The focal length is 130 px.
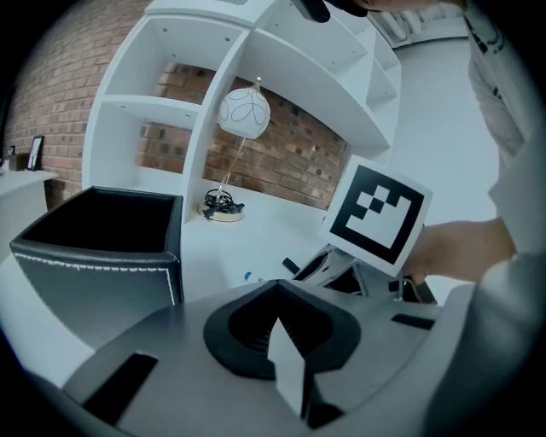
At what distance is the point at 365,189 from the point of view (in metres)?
0.069

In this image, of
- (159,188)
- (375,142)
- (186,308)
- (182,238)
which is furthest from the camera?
(375,142)

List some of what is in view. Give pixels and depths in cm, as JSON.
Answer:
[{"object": "round white lamp", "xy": [243, 113], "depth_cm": 23.4}]

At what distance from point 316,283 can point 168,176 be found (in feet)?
1.769

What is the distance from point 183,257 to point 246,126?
0.296 m

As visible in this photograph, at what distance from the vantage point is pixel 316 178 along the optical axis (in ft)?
2.357

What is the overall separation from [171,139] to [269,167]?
439mm

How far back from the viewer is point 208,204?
348 millimetres

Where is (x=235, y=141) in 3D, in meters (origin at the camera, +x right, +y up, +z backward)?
(-0.170, 0.317, -0.488)

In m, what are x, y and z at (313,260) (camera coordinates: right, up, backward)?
(0.051, -0.060, -0.162)

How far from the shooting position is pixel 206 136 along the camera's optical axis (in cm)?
27.4

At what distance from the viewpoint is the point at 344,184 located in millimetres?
76

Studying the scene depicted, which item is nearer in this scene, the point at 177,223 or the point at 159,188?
the point at 177,223

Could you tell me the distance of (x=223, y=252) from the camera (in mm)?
229

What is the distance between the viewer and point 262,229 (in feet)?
1.291

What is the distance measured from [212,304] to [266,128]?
2.076ft

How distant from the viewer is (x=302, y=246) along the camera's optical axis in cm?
36.9

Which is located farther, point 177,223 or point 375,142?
point 375,142
